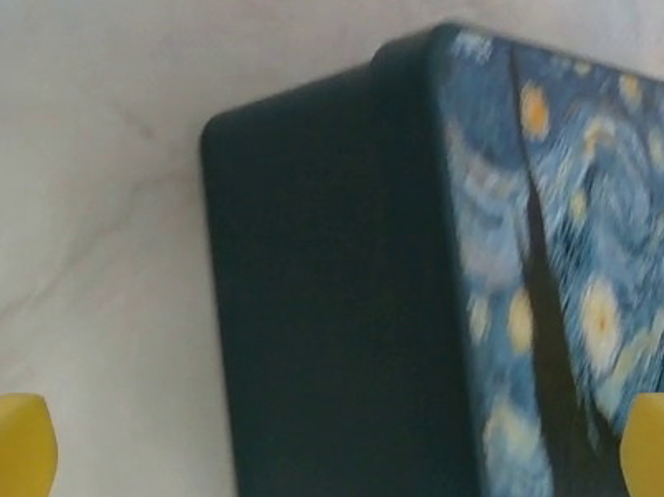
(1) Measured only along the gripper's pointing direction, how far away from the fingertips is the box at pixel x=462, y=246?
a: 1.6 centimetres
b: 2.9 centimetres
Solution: b: 2.9 centimetres
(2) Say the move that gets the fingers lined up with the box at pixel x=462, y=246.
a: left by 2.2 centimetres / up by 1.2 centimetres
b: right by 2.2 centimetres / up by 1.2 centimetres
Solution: b: right by 2.2 centimetres / up by 1.2 centimetres
